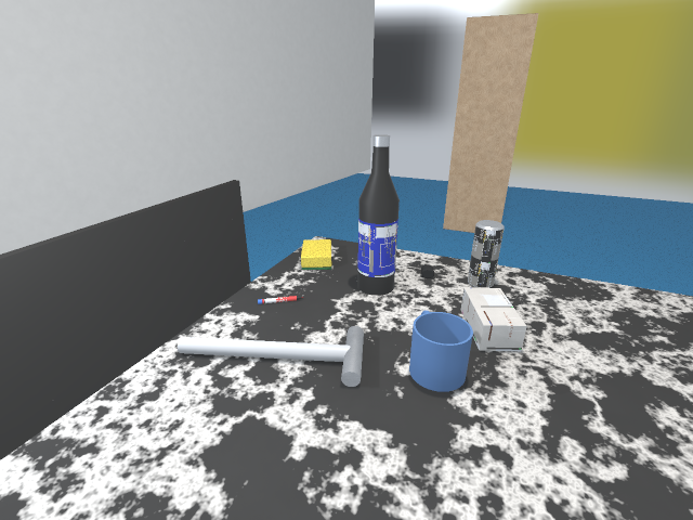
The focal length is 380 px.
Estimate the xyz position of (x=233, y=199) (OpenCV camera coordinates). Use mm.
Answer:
(-326, -173, 1103)

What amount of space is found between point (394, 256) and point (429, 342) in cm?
27.6

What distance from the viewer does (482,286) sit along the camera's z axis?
78.3 centimetres

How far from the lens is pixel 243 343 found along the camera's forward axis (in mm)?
580

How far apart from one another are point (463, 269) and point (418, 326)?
0.37 metres

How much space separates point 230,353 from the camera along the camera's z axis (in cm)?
58.0

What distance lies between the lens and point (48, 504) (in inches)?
15.04

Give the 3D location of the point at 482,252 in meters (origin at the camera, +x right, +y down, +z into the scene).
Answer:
(0.269, -0.014, 0.757)

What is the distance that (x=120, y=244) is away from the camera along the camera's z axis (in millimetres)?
797

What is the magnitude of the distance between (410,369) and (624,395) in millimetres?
286

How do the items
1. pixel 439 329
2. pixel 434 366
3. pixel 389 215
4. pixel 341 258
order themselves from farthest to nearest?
pixel 341 258, pixel 389 215, pixel 439 329, pixel 434 366

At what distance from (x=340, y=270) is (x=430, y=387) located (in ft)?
1.30

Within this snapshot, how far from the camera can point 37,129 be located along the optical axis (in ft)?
7.34

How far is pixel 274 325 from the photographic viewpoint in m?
0.67

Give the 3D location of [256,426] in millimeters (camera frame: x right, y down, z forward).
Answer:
(-111, 204, 470)

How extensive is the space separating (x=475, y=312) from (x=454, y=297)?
135 millimetres

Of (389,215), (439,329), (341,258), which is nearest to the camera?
(439,329)

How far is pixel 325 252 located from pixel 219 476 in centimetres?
53.4

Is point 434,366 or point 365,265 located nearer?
point 434,366

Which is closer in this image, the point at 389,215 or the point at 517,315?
the point at 517,315

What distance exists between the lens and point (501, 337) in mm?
593

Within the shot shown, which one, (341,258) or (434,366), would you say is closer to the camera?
(434,366)

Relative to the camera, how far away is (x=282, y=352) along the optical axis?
22.50 inches
